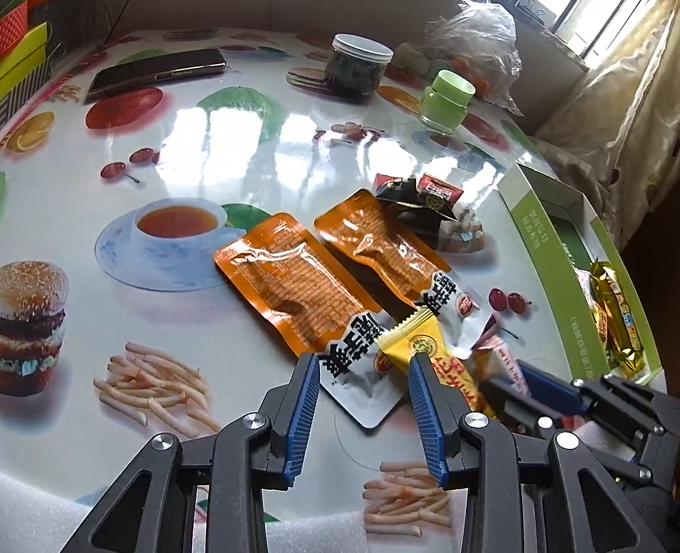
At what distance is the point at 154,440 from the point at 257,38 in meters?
0.517

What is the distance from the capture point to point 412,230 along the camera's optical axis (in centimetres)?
21.5

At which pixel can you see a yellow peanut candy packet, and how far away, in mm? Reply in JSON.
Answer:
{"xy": [447, 365], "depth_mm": 149}

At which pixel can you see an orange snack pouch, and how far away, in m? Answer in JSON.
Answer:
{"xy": [298, 282], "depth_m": 0.160}

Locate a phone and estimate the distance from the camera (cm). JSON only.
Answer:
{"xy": [156, 70], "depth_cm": 24.0}

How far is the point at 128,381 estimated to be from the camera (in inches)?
4.59

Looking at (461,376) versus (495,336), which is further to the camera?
(495,336)

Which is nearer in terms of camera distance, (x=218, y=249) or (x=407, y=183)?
(x=218, y=249)

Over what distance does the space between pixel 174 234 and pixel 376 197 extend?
0.128 metres

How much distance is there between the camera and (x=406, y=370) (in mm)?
148

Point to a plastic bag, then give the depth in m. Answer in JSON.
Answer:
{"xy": [480, 39], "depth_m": 0.353}

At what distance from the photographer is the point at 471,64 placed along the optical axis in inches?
15.68

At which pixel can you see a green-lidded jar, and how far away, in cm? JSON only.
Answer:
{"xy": [446, 100], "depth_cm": 29.3}

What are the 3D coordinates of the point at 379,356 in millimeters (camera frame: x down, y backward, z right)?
(40, -153, 20)

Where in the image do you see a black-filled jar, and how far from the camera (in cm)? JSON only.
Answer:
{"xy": [358, 64], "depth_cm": 28.3}

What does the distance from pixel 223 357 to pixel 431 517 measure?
13.2cm

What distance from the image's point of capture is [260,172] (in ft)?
0.675

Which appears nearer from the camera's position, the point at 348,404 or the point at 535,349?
the point at 348,404

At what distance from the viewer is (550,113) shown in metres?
0.600

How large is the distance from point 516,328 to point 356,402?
132 millimetres

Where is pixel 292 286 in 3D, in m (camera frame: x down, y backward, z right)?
(0.005, -0.158, -0.024)

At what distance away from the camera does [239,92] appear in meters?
0.259

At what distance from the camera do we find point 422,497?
0.403ft
